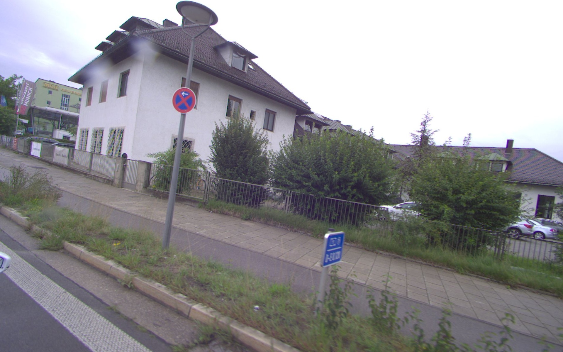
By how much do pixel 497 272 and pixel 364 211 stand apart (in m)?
3.92

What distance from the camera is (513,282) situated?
6754 mm

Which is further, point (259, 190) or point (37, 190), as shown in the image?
point (259, 190)

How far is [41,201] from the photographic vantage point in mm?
6704

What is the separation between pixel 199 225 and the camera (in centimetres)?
743

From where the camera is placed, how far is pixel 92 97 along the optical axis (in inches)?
828

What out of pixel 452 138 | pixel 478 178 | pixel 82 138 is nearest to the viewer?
pixel 478 178

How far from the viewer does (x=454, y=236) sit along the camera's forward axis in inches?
333

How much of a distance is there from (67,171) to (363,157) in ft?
49.4

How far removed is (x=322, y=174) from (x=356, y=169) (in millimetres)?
1078

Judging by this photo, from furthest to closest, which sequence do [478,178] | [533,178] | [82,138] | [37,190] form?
[533,178]
[82,138]
[478,178]
[37,190]

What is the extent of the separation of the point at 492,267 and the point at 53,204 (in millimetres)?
10099

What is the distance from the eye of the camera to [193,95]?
475 centimetres

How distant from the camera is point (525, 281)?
22.2ft

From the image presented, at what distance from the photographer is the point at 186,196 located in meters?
10.8

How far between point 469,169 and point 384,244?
11.4 ft

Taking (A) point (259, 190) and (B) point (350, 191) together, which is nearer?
(B) point (350, 191)

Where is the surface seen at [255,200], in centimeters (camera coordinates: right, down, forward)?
(-100, 59, 1070)

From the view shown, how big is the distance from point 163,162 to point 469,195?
33.9 feet

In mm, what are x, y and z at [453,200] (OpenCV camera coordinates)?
(4976, 454, 8425)

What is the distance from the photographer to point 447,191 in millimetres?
8729

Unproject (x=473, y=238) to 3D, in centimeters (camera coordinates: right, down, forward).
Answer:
(554, 151, 839)

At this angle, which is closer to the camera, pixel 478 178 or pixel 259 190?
pixel 478 178
